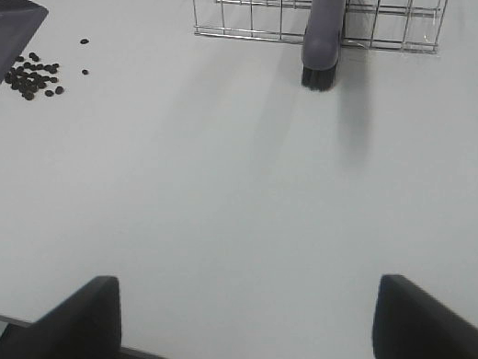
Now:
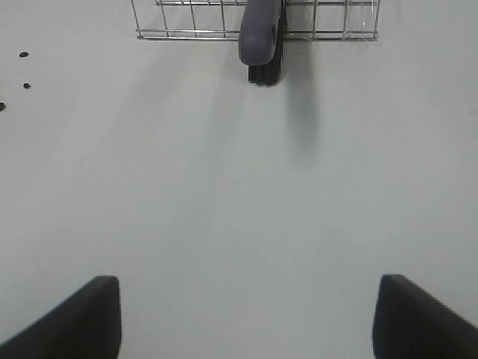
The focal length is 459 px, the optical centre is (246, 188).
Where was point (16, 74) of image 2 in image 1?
[75, 59]
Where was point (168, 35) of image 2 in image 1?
[225, 33]
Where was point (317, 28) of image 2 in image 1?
[375, 36]
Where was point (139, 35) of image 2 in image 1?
[196, 31]
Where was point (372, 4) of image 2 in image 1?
[434, 16]
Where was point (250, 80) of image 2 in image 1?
[303, 84]
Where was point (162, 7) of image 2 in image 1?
[221, 5]
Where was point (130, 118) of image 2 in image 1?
[182, 111]
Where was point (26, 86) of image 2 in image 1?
[84, 72]
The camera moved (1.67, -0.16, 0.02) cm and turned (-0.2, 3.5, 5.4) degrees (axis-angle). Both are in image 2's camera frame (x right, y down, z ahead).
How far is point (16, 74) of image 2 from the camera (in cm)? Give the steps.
In image 1: (75, 59)
Lens distortion: small
Corrected for the turn = (75, 59) rotated by (0.2, -3.5, -5.4) degrees = (30, 72)
Shift in x = 30 - 16 = 14 px
Pixels from centre = 30 - 246 = -216 px
Depth = (focal length · move right - pixels from centre · move ahead) / shift = (459 · 1.67 - (-216) · 0.02) / 14 = (766.53 - (-4.32)) / 14 = 770.85 / 14 = 55.1 cm
